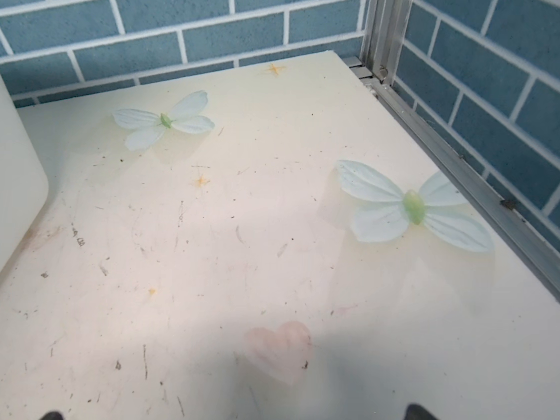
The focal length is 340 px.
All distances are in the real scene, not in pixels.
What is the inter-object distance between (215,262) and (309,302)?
6.5cm

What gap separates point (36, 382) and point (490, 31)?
0.414m

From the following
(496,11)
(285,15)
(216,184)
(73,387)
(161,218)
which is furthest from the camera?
(285,15)

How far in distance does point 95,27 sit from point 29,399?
0.355 meters

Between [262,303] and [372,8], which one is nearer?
[262,303]

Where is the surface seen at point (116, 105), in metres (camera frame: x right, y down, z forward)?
(-0.185, -0.109, 0.361)

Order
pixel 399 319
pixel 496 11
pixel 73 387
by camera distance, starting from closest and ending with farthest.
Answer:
pixel 73 387 < pixel 399 319 < pixel 496 11

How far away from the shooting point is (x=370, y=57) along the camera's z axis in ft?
1.503

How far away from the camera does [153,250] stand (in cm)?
22.3

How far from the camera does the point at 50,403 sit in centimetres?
15.1

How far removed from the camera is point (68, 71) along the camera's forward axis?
14.70 inches

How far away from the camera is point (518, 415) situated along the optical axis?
6.50 inches

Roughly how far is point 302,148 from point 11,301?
0.246m

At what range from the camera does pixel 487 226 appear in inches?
9.62

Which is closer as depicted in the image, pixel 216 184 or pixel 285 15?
pixel 216 184

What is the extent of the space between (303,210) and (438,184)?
102mm

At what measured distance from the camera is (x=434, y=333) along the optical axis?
19.1 centimetres

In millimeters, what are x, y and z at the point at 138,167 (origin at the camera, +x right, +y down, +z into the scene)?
(-127, -35, 286)

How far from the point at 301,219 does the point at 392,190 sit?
0.073 metres

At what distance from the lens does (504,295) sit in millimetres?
209

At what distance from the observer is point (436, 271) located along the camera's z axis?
21.9cm

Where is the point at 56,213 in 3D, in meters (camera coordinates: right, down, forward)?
(-0.178, 0.003, 0.244)

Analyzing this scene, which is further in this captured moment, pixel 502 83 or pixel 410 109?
pixel 410 109
